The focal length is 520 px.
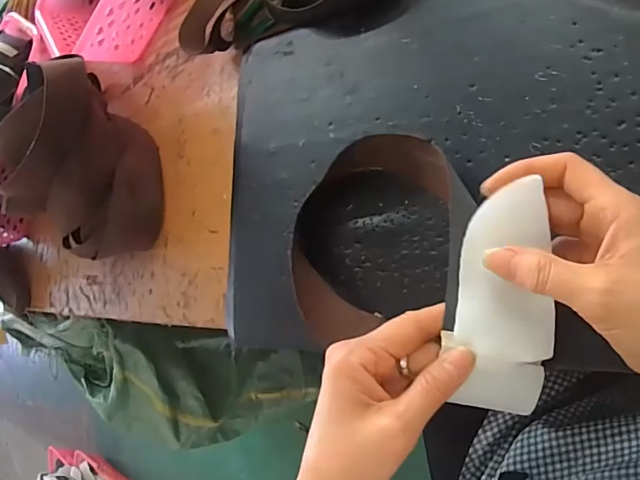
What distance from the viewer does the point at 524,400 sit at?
0.910 feet

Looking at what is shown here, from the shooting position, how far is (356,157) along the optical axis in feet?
1.275

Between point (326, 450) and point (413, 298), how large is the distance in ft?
0.525

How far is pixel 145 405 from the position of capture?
926 millimetres

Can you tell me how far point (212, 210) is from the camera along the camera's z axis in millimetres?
553

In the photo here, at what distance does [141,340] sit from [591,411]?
772mm

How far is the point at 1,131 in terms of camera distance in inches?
20.29

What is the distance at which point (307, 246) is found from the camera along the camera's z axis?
0.450m

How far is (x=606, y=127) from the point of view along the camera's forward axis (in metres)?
0.306

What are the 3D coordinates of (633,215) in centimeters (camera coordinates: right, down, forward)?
(14.9, -1.5, 21.6)

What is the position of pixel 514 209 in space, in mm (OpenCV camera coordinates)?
(99, -17, 252)

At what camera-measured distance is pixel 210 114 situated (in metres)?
0.573

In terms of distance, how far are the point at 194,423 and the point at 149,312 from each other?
440mm

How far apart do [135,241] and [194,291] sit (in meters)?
0.106

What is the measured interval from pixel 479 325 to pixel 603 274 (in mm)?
77

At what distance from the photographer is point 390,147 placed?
37.0 cm

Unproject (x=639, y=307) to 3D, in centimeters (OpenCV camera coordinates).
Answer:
(14.1, 2.8, 19.7)
